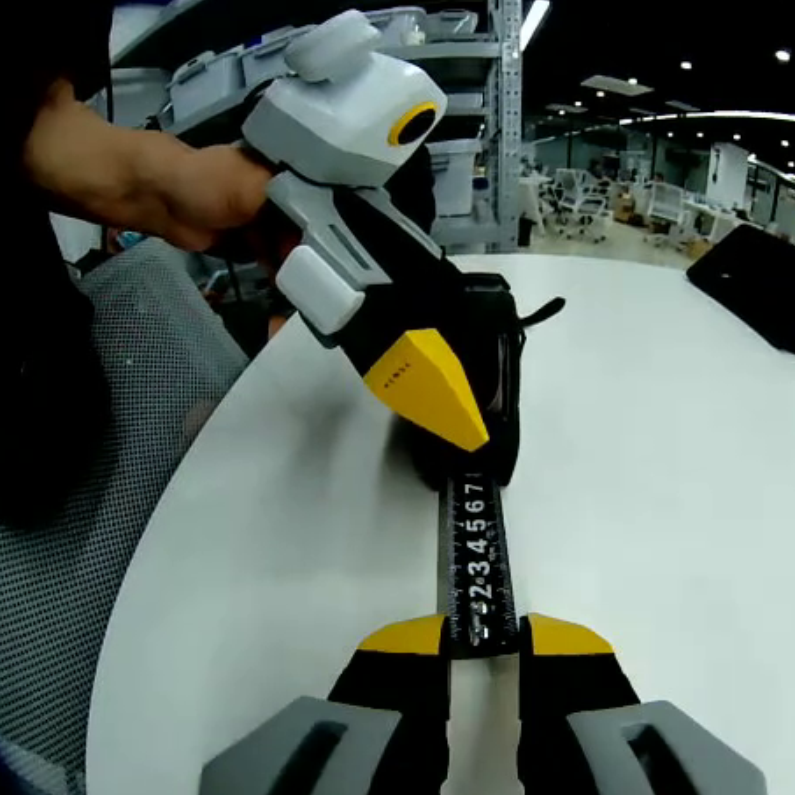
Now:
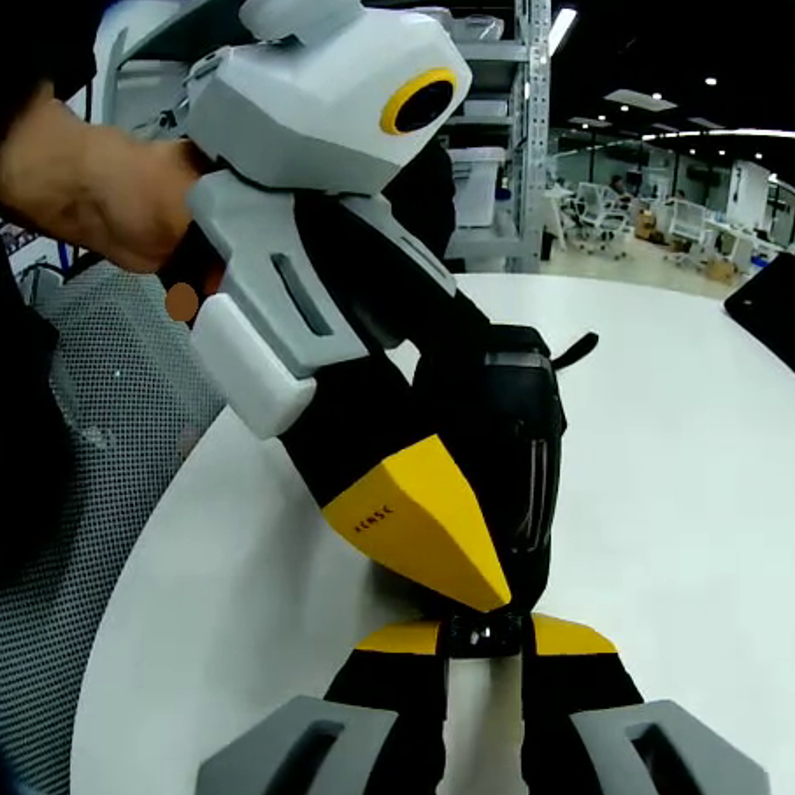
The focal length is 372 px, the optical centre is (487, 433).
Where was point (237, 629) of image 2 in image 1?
[270, 526]
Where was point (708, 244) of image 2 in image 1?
[687, 225]
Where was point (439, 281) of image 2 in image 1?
[428, 248]
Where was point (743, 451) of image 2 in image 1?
[693, 383]
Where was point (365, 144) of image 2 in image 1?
[379, 154]
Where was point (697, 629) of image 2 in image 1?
[652, 505]
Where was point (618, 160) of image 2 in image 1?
[596, 145]
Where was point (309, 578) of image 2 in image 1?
[332, 480]
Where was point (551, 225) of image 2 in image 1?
[530, 211]
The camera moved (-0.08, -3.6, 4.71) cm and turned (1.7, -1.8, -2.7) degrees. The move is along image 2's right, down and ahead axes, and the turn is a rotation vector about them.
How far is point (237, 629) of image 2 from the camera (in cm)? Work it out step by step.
Same point in image 1: (270, 526)
Lens distortion: too large to triangulate
Depth by eye: about 11.4 cm
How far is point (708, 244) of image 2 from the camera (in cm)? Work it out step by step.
Same point in image 1: (687, 225)
Lens distortion: too large to triangulate
Depth by eye: about 333.3 cm
